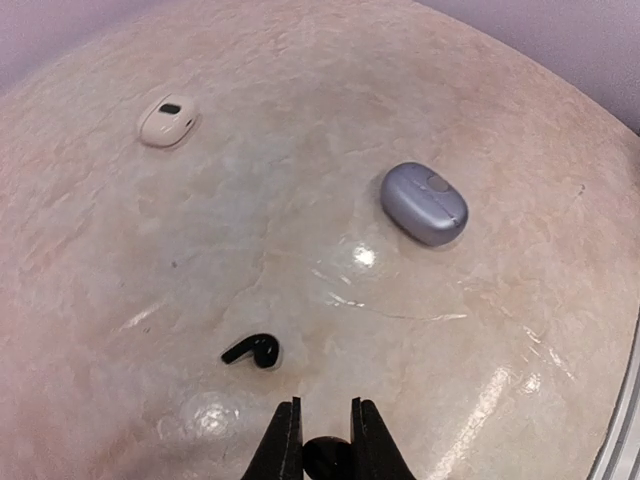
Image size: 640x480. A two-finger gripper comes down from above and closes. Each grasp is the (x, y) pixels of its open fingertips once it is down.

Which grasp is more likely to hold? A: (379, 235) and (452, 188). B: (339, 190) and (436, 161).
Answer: A

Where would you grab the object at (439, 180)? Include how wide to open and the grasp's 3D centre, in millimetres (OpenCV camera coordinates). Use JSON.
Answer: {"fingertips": [[370, 187], [468, 235]], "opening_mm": 76, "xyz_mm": [68, -20, 236]}

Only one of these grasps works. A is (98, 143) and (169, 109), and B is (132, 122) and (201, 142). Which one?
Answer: B

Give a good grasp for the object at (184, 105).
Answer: [[129, 141], [210, 113]]

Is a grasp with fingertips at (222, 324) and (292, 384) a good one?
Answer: Yes

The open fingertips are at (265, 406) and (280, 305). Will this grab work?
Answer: Yes

